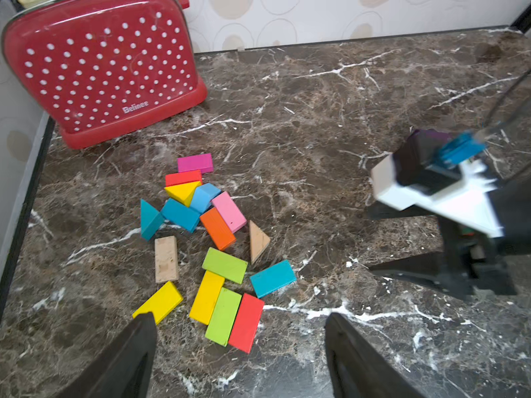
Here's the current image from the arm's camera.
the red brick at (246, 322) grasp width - 30 millimetres.
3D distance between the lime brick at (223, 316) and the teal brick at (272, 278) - 81 millimetres.
